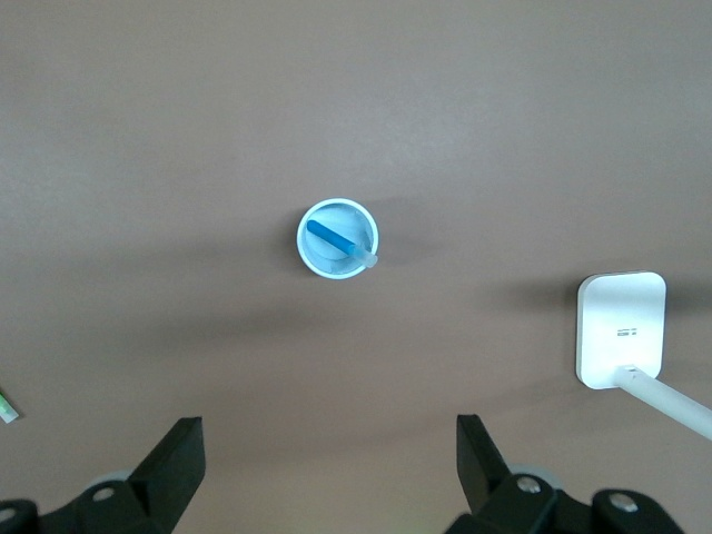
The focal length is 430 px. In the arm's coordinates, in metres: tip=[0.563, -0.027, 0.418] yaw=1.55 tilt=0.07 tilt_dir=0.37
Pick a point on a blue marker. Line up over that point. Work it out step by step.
Blue marker: at (317, 228)
Where the gripper would land: (338, 266)
Error right in the picture ≈ -0.026 m
Error up in the picture ≈ 0.042 m
Picture right, in the arm's axes = (cos(yaw), sin(yaw)) = (cos(1.55), sin(1.55)) = (0.021, 1.000)
Picture up, in the arm's axes = (-sin(yaw), cos(yaw)) = (-1.000, 0.021)
Move = error right × picture right + error up × picture up = -0.026 × (0.021, 1.000) + 0.042 × (-1.000, 0.021) = (-0.043, -0.025) m
Target = tip + move = (0.563, -0.027) + (-0.043, -0.025) = (0.520, -0.052) m
Length of the move = √((-0.043)² + (-0.025)²) = 0.050 m
Lined up before the move (within 0.02 m)? 0.050 ≥ 0.02, so no
